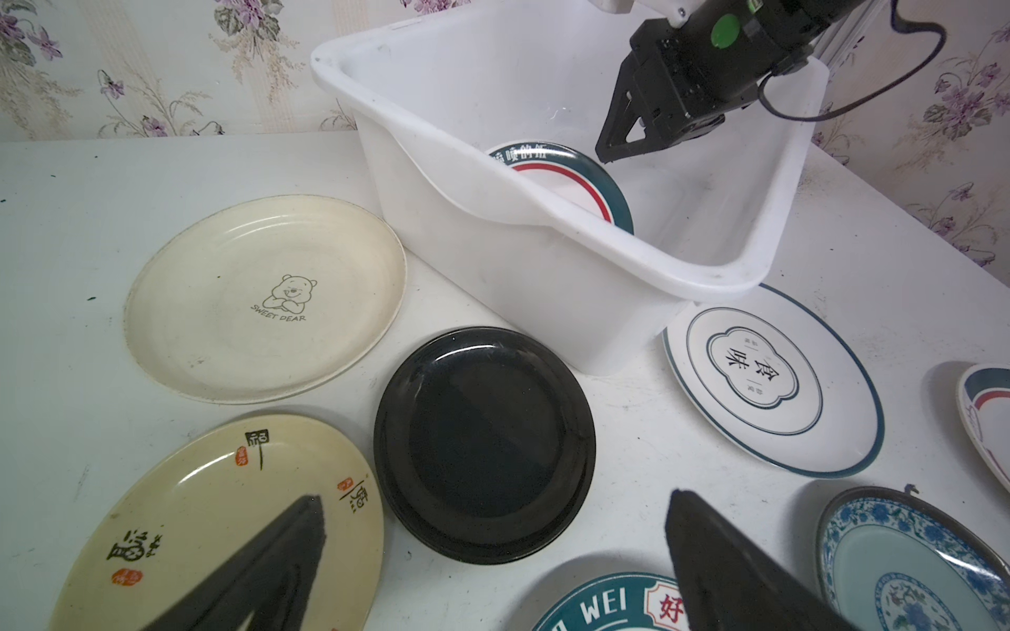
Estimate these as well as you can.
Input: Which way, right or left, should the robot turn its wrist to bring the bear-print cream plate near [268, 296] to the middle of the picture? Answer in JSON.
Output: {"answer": "left"}
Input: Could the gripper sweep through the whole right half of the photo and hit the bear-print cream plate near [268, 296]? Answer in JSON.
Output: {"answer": "no"}
